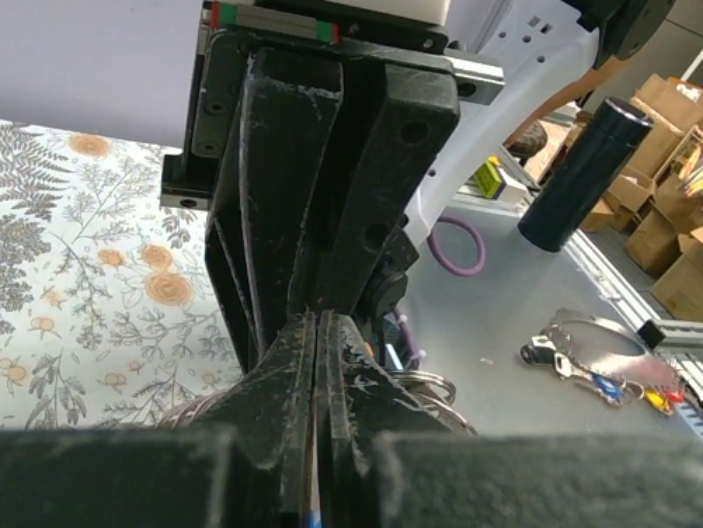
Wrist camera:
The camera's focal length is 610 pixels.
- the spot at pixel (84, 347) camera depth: 42.6cm
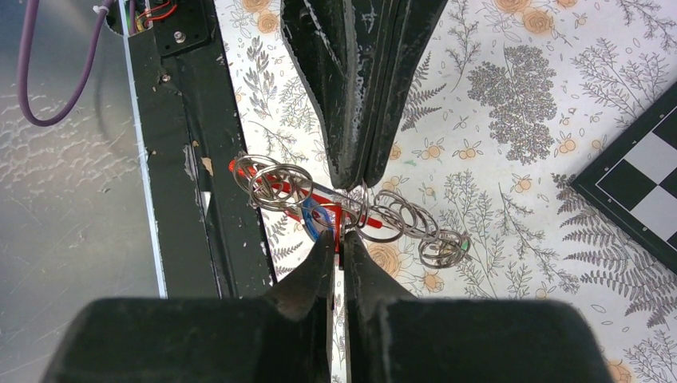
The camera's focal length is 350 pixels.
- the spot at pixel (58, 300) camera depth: 39.4cm
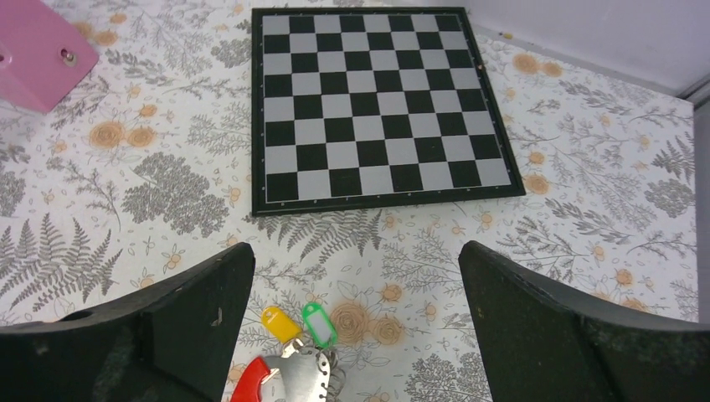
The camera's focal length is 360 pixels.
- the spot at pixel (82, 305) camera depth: 36.1cm
